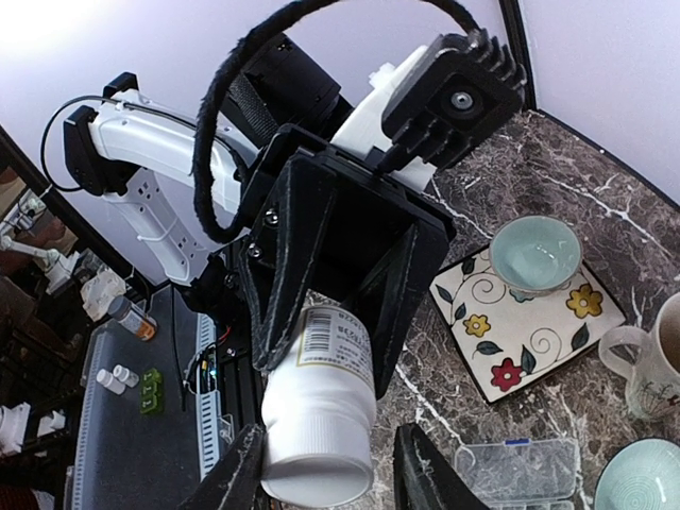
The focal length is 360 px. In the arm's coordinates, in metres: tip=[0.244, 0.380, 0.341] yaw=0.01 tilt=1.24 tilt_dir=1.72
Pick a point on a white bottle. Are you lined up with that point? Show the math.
White bottle: at (320, 395)
Spot straight below the gripper: (331, 440)
Gap right in the picture: about 0.003 m
Gap up in the picture: about 0.007 m
Picture right, in the arm's axes = (cos(yaw), sin(yaw)) = (cos(0.01), sin(0.01)) = (1.000, 0.010)
Picture up, in the arm's axes = (-sin(yaw), cos(yaw)) = (-0.010, 1.000)
Move = gap right * picture right + gap up * picture up = 0.003 * (1.000, 0.010) + 0.007 * (-0.010, 1.000) = (0.003, 0.007) m
New position = tip + move = (0.244, 0.380) + (0.003, 0.007) = (0.247, 0.387) m
Length of the move = sqrt(0.003^2 + 0.007^2) = 0.008 m
Lined up (within 0.02 m)? 0.008 < 0.02, so yes
